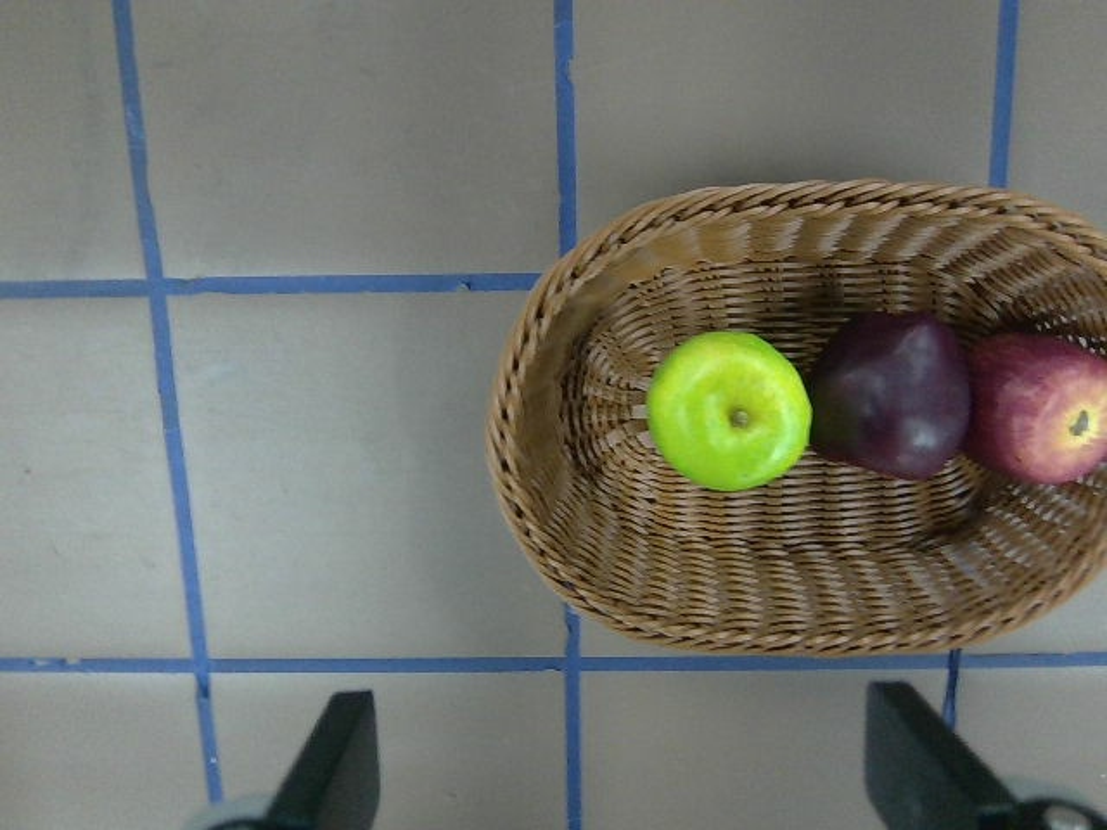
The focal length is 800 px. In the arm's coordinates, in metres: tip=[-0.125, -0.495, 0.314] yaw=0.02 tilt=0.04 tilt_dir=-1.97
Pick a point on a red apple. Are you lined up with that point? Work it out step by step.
Red apple: at (1040, 388)
Going straight down, the gripper lands at: (588, 435)
Offset right in the image ≈ 0.215 m
Offset up in the image ≈ 0.030 m
Image right, in the arm's axes = (cos(yaw), sin(yaw)) = (cos(0.02), sin(0.02)) = (1.000, 0.020)
Image up, in the arm's axes = (-sin(yaw), cos(yaw)) = (-0.020, 1.000)
Move = offset right * image right + offset up * image up = 0.215 * (1.000, 0.020) + 0.030 * (-0.020, 1.000) = (0.214, 0.034) m
Target = tip + move = (-0.125, -0.495) + (0.214, 0.034) = (0.089, -0.461) m
Length of the move = sqrt(0.214^2 + 0.034^2) = 0.217 m
Lined up (within 0.02 m)? 0.217 >= 0.02, so no
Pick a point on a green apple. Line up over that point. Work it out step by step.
Green apple: at (729, 407)
Going straight down, the gripper lands at: (588, 435)
Offset right in the image ≈ 0.067 m
Offset up in the image ≈ 0.025 m
Image right, in the arm's axes = (cos(yaw), sin(yaw)) = (cos(0.02), sin(0.02)) = (1.000, 0.020)
Image up, in the arm's axes = (-sin(yaw), cos(yaw)) = (-0.020, 1.000)
Move = offset right * image right + offset up * image up = 0.067 * (1.000, 0.020) + 0.025 * (-0.020, 1.000) = (0.067, 0.026) m
Target = tip + move = (-0.125, -0.495) + (0.067, 0.026) = (-0.058, -0.469) m
Length of the move = sqrt(0.067^2 + 0.026^2) = 0.072 m
Lined up to begin with (within 0.02 m)? 0.072 >= 0.02, so no
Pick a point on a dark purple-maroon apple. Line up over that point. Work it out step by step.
Dark purple-maroon apple: at (889, 393)
Going straight down, the gripper lands at: (588, 435)
Offset right in the image ≈ 0.145 m
Offset up in the image ≈ 0.029 m
Image right, in the arm's axes = (cos(yaw), sin(yaw)) = (cos(0.02), sin(0.02)) = (1.000, 0.020)
Image up, in the arm's axes = (-sin(yaw), cos(yaw)) = (-0.020, 1.000)
Move = offset right * image right + offset up * image up = 0.145 * (1.000, 0.020) + 0.029 * (-0.020, 1.000) = (0.144, 0.032) m
Target = tip + move = (-0.125, -0.495) + (0.144, 0.032) = (0.019, -0.463) m
Length of the move = sqrt(0.144^2 + 0.032^2) = 0.148 m
Lined up to begin with (within 0.02 m)? 0.148 >= 0.02, so no
